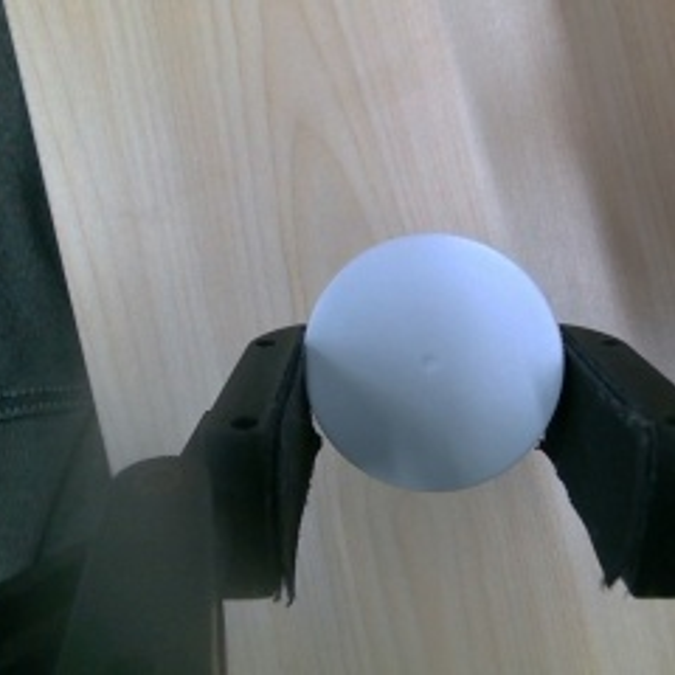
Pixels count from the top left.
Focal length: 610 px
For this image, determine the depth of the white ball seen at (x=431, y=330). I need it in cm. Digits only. 8.9
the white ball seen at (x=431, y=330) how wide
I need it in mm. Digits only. 38
